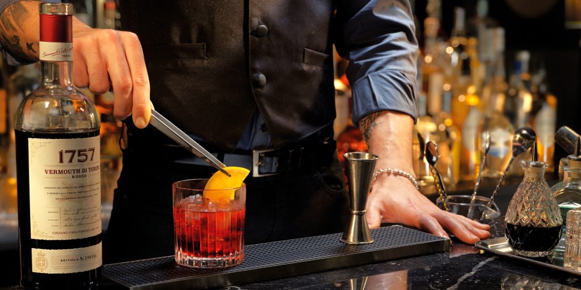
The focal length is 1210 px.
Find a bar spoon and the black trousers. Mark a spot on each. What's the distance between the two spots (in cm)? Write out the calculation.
Bar spoon: pixel (480, 171), depth ≈ 174.1 cm
Black trousers: pixel (264, 203), depth ≈ 177.7 cm
Offset in the image plane ≈ 31.6 cm
Depth offset = 177.7 - 174.1 = 3.6 cm
Distance = sqrt(offset in the image plane^2 + depth offset^2) = sqrt(31.6^2 + 3.6^2) = 31.8 cm
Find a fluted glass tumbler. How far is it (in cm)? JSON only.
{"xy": [207, 225], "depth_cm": 131.3}
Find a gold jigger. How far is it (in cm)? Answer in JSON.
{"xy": [358, 195], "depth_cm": 142.1}
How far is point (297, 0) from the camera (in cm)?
177.8
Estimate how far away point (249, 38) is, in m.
1.729
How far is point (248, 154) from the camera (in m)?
1.757
